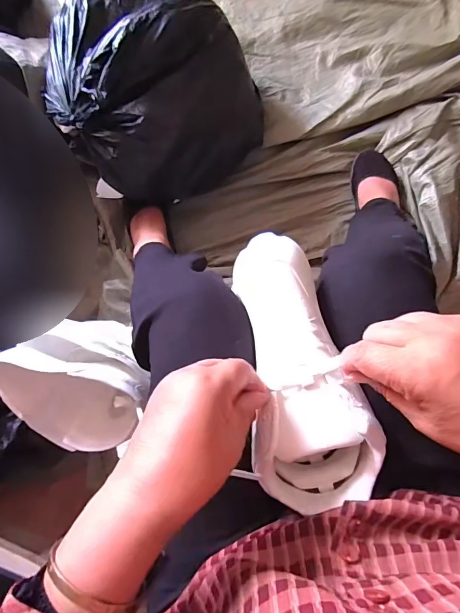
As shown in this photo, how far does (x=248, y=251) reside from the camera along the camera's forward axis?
38.4cm

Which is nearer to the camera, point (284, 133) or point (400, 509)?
point (400, 509)

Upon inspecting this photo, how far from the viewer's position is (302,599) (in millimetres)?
215

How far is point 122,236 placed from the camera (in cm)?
84.9

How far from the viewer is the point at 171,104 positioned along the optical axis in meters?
0.67

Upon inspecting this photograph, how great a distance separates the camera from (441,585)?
0.21 meters

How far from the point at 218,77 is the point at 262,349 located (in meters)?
0.59

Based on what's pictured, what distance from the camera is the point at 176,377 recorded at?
0.886ft

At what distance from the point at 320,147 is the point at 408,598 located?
79.1 cm

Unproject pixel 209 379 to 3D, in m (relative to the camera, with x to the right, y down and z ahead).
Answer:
(-0.014, 0.049, 0.260)

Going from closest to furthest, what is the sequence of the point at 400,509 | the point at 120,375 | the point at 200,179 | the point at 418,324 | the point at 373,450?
the point at 418,324 < the point at 400,509 < the point at 373,450 < the point at 120,375 < the point at 200,179

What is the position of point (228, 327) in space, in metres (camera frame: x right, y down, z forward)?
(-0.002, 0.020, 0.366)

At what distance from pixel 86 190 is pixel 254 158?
36.3 centimetres

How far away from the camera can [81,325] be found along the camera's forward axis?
0.59 m

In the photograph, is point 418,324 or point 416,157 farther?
point 416,157

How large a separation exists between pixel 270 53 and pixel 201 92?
0.909ft

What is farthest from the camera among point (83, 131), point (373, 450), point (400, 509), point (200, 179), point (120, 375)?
point (200, 179)

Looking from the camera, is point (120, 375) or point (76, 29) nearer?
point (120, 375)

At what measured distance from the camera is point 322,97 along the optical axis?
0.83m

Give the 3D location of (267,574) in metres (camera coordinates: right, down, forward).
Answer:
(0.024, 0.169, 0.249)

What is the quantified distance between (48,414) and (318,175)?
26.86 inches

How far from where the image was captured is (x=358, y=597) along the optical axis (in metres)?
0.21

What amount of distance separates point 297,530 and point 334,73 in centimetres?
89.3
